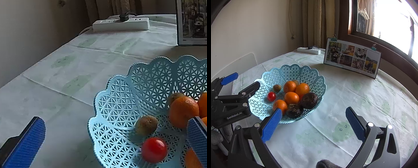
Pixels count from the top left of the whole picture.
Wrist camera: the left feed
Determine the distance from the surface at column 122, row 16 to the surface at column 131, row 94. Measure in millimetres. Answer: 380 mm.
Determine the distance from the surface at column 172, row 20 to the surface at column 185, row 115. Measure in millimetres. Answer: 448 mm.
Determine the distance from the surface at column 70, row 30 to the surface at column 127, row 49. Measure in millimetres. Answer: 560 mm.
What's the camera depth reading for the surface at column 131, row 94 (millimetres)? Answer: 250 mm.
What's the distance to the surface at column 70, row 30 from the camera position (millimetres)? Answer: 900 mm.
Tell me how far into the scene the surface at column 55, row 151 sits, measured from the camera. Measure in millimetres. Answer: 224 mm.
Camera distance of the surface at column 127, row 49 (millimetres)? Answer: 433 mm.
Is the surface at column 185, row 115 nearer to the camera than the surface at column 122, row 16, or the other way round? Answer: The surface at column 185, row 115.
